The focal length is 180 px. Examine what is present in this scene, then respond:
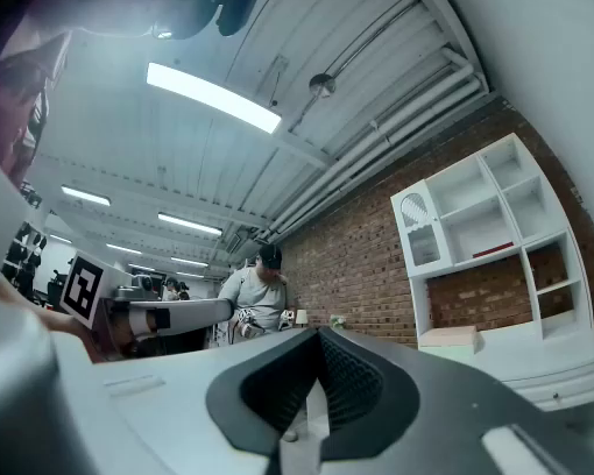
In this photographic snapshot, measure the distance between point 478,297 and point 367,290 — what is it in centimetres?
100.2

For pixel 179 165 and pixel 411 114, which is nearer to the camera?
pixel 411 114

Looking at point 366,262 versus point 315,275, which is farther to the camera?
point 315,275

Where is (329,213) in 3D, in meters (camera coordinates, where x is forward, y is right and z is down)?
(2.500, 0.460, -0.350)

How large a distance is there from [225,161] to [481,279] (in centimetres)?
297.1

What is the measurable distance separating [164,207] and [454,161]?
14.195 feet

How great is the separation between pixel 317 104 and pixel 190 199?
8.457 feet

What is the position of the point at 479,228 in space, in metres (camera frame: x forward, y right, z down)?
(0.819, 1.221, -0.073)

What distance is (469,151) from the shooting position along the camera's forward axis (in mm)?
970

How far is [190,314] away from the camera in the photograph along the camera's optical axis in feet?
0.510

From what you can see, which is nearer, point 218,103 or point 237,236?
point 218,103

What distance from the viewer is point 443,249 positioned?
0.845 m

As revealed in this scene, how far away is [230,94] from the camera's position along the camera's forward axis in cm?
116.0

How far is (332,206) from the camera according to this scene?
2462 mm

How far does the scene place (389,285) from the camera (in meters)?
1.429

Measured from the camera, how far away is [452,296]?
3.074 ft

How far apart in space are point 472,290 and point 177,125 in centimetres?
322.8

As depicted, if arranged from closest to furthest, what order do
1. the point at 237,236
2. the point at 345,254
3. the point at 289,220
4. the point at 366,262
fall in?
the point at 366,262 → the point at 345,254 → the point at 289,220 → the point at 237,236

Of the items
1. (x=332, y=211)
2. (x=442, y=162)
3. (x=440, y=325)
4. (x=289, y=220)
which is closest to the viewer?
(x=440, y=325)

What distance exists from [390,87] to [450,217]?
4.579ft

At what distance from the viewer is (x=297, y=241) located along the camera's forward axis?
311.7 cm

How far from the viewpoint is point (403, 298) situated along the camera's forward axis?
1278 millimetres

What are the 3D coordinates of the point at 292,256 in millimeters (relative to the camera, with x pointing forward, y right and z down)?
(3127, -76, 342)
